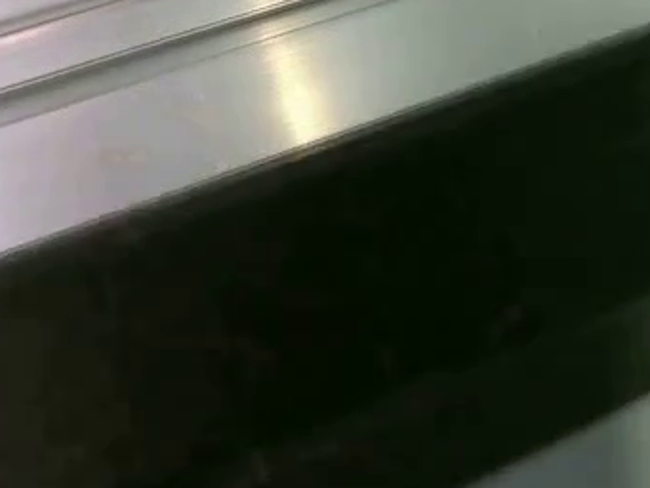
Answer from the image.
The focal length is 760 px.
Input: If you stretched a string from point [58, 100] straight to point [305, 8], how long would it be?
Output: 2.8 inches
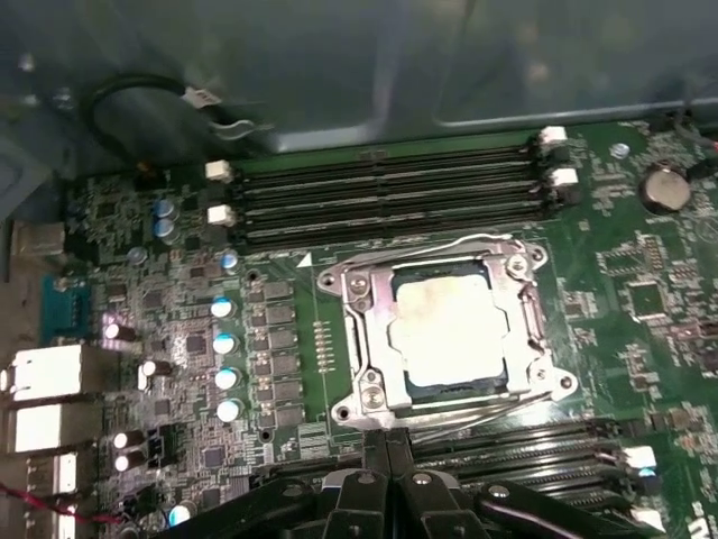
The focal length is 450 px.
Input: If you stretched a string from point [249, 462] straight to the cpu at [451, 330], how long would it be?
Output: 3.8 inches
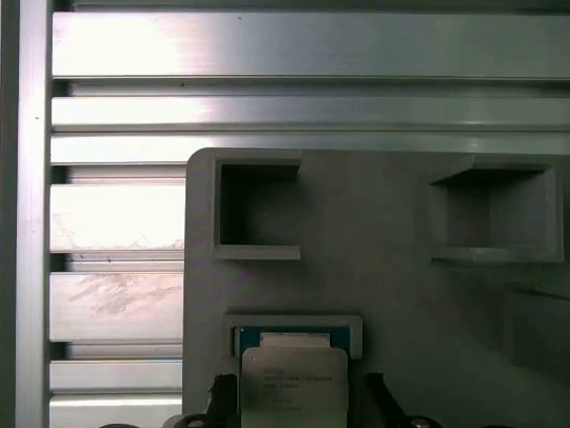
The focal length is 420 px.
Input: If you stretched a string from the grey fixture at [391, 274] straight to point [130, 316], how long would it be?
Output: 4.7 inches
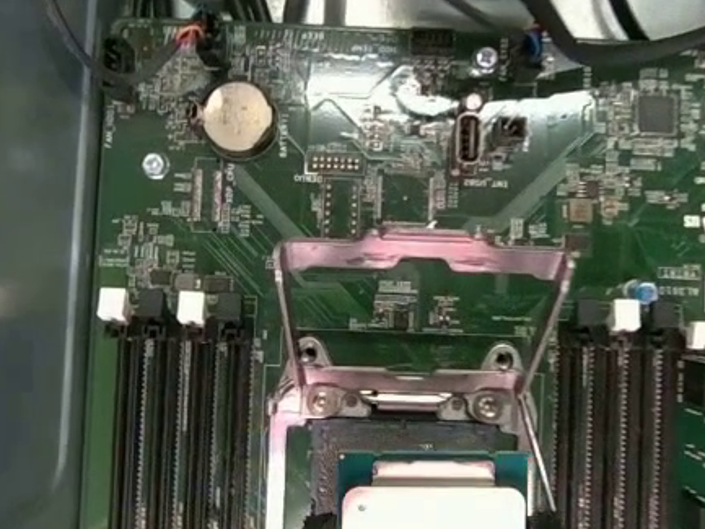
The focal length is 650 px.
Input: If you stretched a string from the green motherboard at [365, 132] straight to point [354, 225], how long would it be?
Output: 1.1 inches
